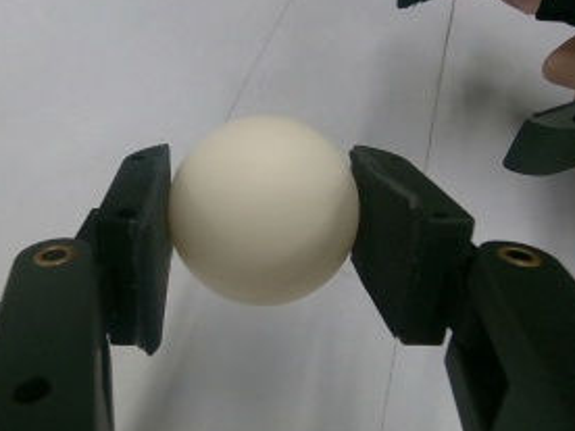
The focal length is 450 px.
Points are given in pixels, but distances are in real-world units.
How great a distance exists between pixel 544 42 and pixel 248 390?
0.31 metres

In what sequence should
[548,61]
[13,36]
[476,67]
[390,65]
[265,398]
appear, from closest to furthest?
[265,398]
[13,36]
[548,61]
[390,65]
[476,67]

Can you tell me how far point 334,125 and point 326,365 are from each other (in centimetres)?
11.3

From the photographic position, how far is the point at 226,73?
213 mm

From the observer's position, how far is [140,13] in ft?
0.71

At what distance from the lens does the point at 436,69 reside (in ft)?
0.88

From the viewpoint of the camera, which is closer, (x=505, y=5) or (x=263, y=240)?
(x=263, y=240)

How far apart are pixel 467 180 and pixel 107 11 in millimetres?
191

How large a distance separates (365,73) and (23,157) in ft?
0.57

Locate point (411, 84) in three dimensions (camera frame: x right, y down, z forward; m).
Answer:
(0.065, -0.070, 0.254)

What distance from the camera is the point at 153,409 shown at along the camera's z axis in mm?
128

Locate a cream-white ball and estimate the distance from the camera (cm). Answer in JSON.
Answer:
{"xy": [263, 211], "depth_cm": 7.4}

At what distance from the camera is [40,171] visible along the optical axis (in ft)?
0.51

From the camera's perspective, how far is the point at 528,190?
237mm

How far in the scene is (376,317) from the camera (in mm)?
170

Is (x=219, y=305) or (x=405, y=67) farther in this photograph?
(x=405, y=67)

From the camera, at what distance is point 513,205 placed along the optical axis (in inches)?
8.97

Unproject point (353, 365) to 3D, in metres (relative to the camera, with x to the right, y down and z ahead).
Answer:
(0.022, 0.051, 0.157)
